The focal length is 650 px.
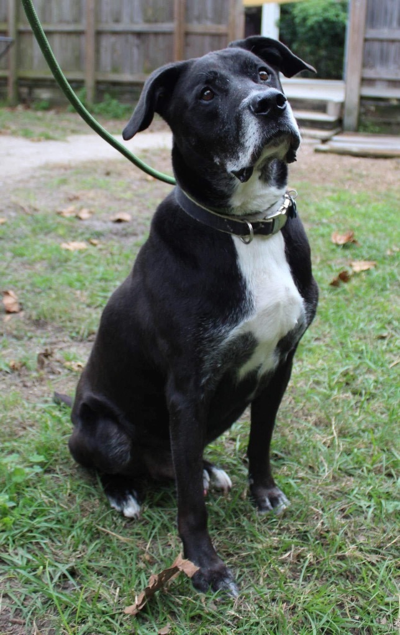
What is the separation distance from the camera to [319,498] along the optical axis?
7.67ft

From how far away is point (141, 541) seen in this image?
2178 mm

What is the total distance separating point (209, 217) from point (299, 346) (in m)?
1.54

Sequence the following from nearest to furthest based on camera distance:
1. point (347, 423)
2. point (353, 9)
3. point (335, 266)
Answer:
point (347, 423) < point (335, 266) < point (353, 9)

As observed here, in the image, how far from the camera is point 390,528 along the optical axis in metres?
2.17

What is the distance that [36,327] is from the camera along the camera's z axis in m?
3.67

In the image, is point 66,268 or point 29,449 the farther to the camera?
point 66,268

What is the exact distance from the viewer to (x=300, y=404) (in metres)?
2.90

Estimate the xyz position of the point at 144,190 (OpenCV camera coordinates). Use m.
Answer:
(-0.52, -1.20, 6.05)

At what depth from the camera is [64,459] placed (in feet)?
8.49

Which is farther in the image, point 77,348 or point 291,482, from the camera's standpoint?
point 77,348

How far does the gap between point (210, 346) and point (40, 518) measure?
89cm

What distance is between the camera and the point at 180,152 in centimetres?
206

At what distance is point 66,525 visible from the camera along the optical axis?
7.29 feet

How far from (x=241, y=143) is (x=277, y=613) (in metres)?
1.35

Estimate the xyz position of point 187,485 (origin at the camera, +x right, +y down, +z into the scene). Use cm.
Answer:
(-4, 52, 199)

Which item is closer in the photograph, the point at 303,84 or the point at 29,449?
the point at 29,449

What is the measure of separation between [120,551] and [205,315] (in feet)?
2.76

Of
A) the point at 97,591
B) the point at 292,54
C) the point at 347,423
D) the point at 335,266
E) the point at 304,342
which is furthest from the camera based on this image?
the point at 335,266

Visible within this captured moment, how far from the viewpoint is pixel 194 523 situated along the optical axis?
2021 millimetres

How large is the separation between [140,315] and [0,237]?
3039mm

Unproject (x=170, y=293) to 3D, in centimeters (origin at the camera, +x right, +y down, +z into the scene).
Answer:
(-9, -7, 197)

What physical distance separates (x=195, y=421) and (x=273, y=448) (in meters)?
0.80
